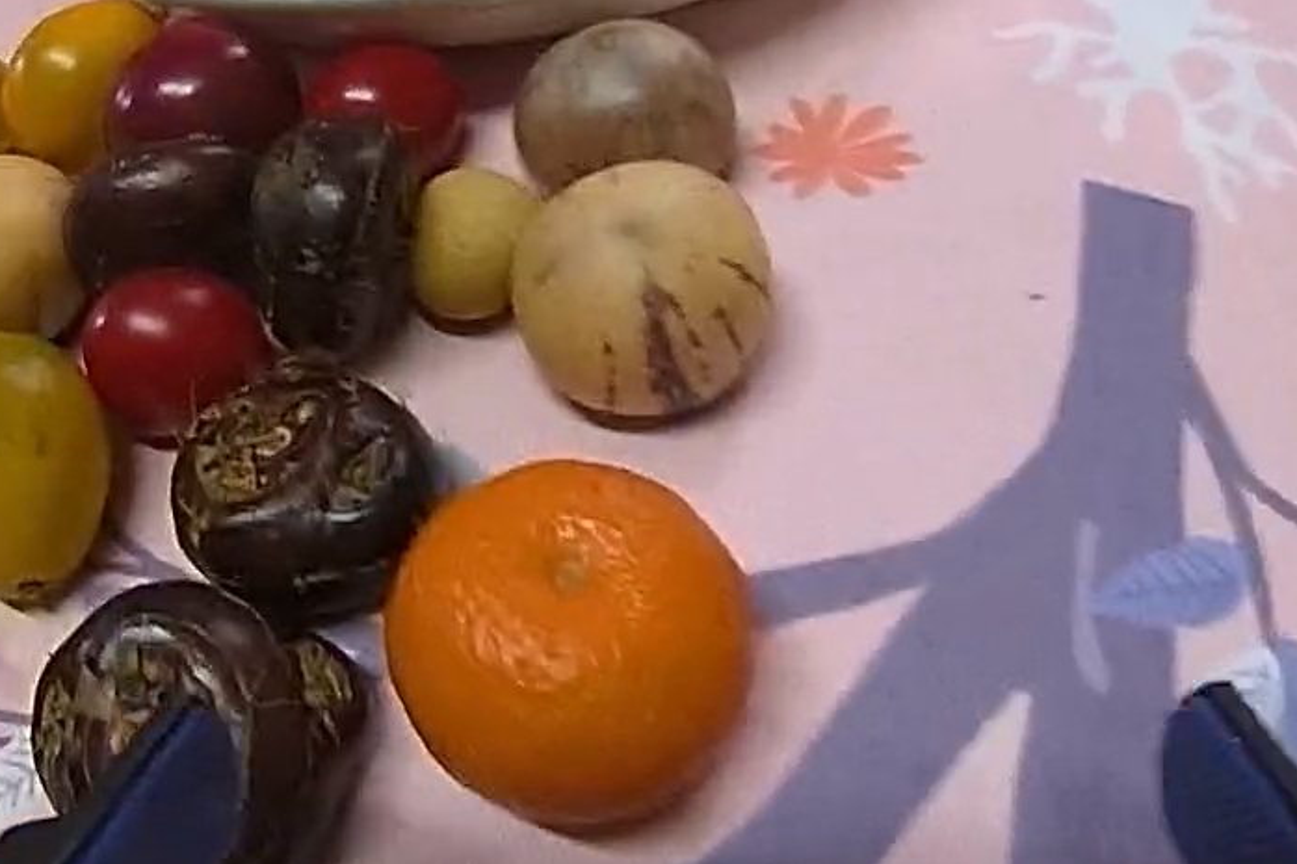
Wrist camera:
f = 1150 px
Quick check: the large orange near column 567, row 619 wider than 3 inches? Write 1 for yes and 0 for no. 0
